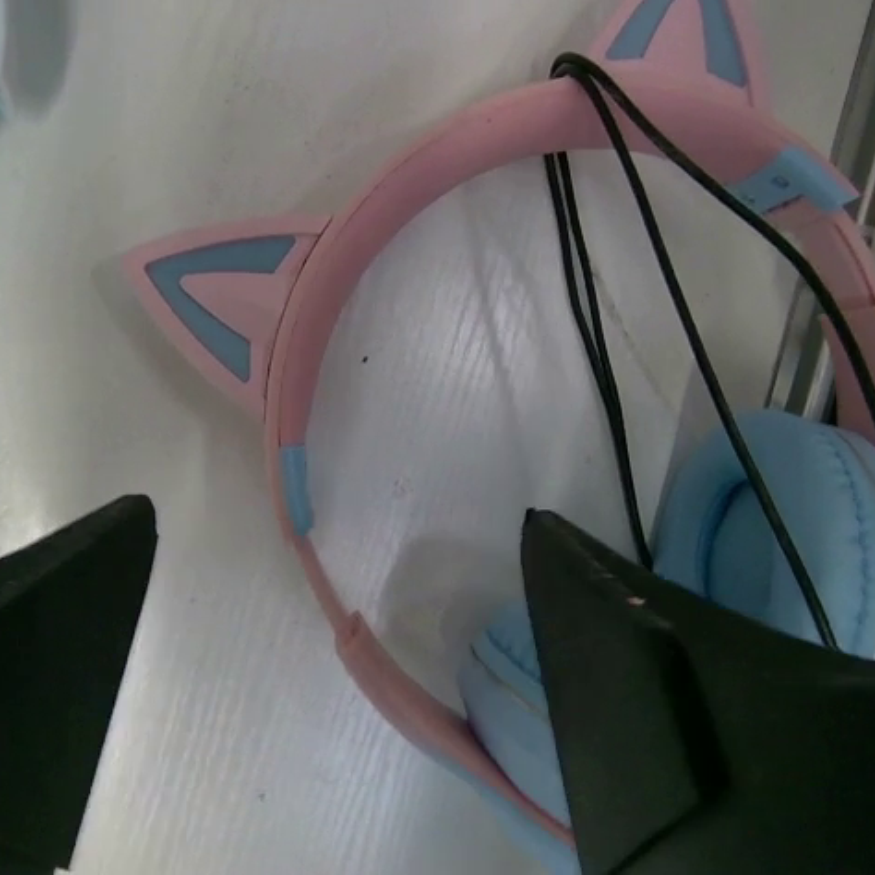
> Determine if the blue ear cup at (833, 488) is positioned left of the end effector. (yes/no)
No.
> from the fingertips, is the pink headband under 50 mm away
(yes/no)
No.
